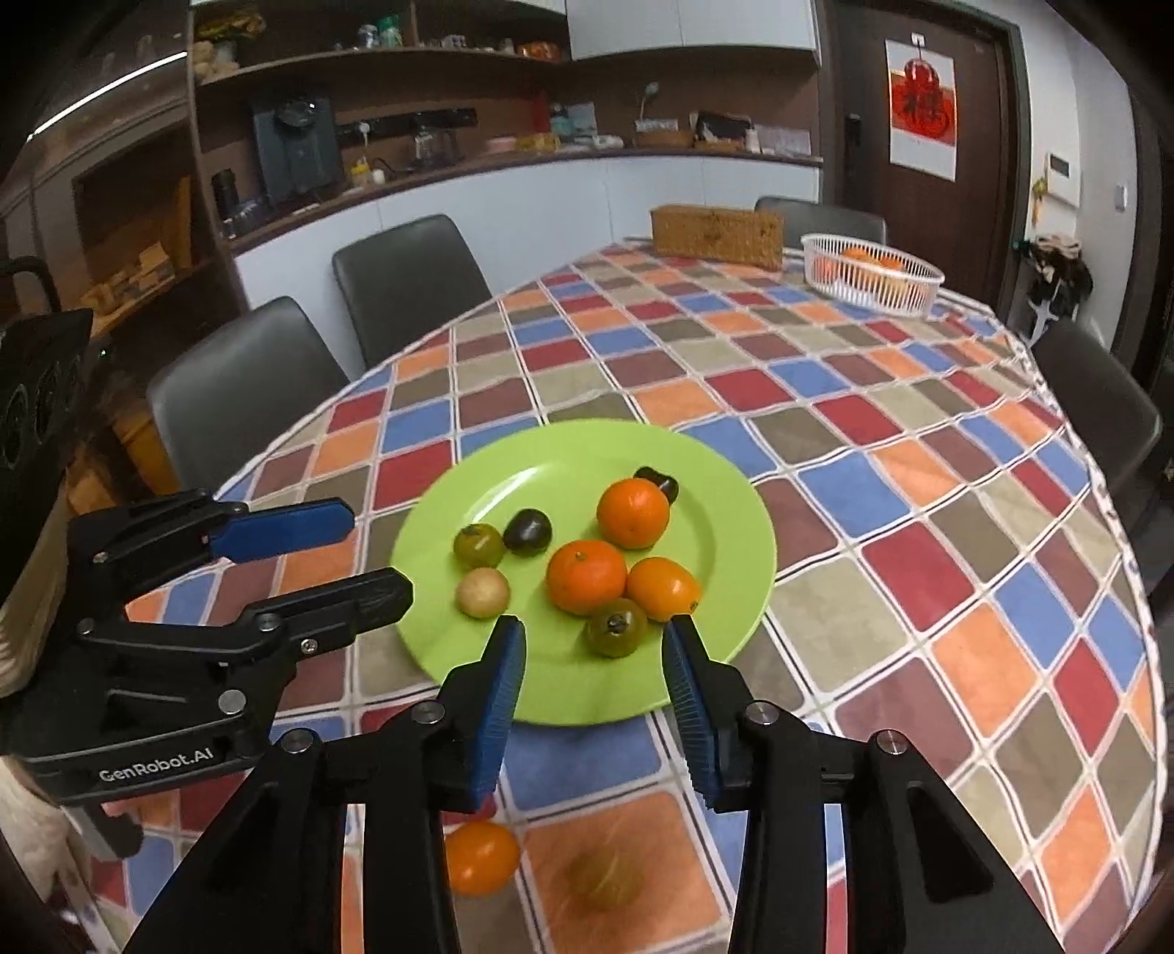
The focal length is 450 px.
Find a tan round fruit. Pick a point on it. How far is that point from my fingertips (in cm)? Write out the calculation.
Where the fingertips would meet: at (597, 630), depth: about 12.9 cm
Tan round fruit: at (483, 594), depth: about 22.0 cm
Ahead = object depth - fingertip depth = 22.0 - 12.9 = 9.1 cm
Right of the fingertips: about -5.7 cm
Down from the fingertips: about 0.8 cm
Total distance = sqrt(ahead^2 + right^2 + down^2) = sqrt(9.1^2 + (-5.7)^2 + 0.8^2) = 10.8 cm
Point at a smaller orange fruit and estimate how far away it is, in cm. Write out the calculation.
Location: (662, 588)
Edge pixels: (636, 563), (687, 613)
Apparent size = sqrt((687 - 636)^2 + (613 - 563)^2) = 71 px
Actual size: about 3.5 cm
Distance = focal length * actual size / apparent size = 450 * 3.5 / 71 = 22.2 cm
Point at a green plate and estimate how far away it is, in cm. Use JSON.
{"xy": [556, 468], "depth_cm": 31.1}
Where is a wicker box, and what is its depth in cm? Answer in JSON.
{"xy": [739, 236], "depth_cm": 69.3}
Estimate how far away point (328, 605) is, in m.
0.11
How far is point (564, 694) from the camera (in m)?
0.19
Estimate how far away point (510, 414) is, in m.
0.39
